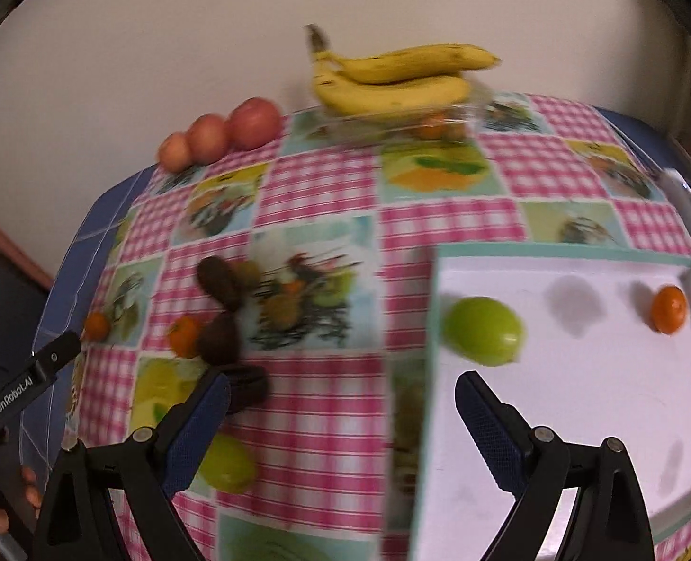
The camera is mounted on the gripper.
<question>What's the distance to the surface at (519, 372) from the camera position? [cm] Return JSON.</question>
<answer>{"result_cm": 15.7}</answer>
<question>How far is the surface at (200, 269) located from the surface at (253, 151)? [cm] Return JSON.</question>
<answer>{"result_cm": 22.6}</answer>
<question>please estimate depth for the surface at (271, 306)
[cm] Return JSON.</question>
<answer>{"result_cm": 20.4}</answer>
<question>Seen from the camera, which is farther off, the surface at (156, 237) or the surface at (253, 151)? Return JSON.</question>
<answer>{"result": "surface at (253, 151)"}</answer>
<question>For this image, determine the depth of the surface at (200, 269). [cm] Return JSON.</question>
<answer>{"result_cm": 23.1}</answer>
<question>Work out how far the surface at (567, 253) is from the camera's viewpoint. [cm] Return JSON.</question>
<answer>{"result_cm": 16.7}</answer>
